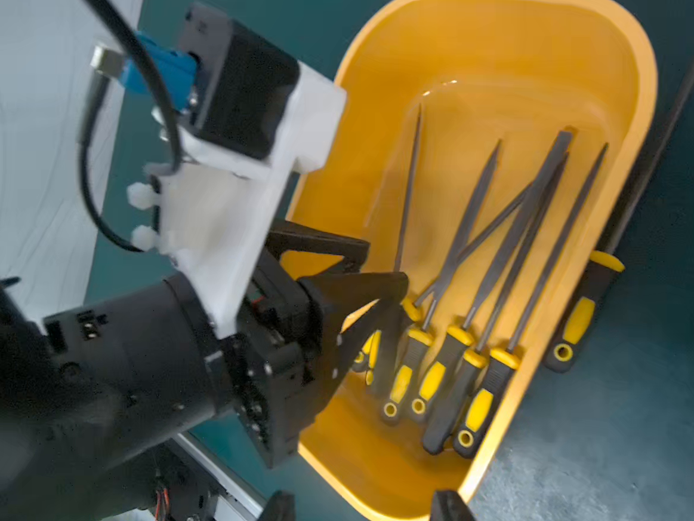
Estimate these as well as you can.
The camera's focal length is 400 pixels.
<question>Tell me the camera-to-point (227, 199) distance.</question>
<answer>approx. 5.4 inches</answer>
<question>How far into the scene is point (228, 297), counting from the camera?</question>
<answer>approx. 5.5 inches</answer>
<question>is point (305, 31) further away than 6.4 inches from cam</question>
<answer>yes</answer>
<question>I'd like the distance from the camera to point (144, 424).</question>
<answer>approx. 5.4 inches</answer>
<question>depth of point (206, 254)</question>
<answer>approx. 5.6 inches</answer>
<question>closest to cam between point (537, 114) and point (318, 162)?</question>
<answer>point (318, 162)</answer>
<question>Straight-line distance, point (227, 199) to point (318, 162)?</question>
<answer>approx. 1.3 inches</answer>
